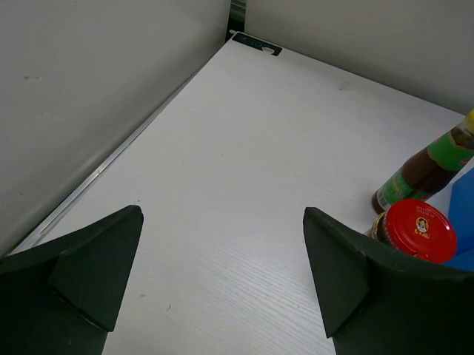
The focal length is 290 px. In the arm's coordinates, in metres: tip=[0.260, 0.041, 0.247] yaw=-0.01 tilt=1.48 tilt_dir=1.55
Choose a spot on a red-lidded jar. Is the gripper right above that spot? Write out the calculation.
Red-lidded jar: pixel (412, 227)
Going straight down, the gripper lands at: (205, 305)
Offset right in the image: about 0.187 m
Offset up in the image: about 0.046 m
Image right, in the arm's axes = (cos(yaw), sin(yaw)) = (cos(-0.01), sin(-0.01)) = (1.000, -0.010)
Image up, in the arm's axes = (-sin(yaw), cos(yaw)) = (0.010, 1.000)
Move = offset right * image right + offset up * image up = 0.187 * (1.000, -0.010) + 0.046 * (0.010, 1.000) = (0.187, 0.044) m
Target = tip + move = (0.260, 0.041) + (0.187, 0.044) = (0.447, 0.085) m
Distance to move = sqrt(0.187^2 + 0.044^2) = 0.192 m
Lined up (within 0.02 m)? 0.192 >= 0.02, so no
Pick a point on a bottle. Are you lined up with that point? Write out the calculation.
Bottle: pixel (424, 175)
Going straight down, the gripper lands at: (205, 305)
Offset right in the image: about 0.251 m
Offset up in the image: about 0.130 m
Image right, in the arm's axes = (cos(yaw), sin(yaw)) = (cos(-0.01), sin(-0.01)) = (1.000, -0.010)
Image up, in the arm's axes = (-sin(yaw), cos(yaw)) = (0.010, 1.000)
Move = offset right * image right + offset up * image up = 0.251 * (1.000, -0.010) + 0.130 * (0.010, 1.000) = (0.252, 0.127) m
Target = tip + move = (0.260, 0.041) + (0.252, 0.127) = (0.512, 0.168) m
Distance to move = sqrt(0.252^2 + 0.127^2) = 0.282 m
Lined up (within 0.02 m)? 0.282 >= 0.02, so no
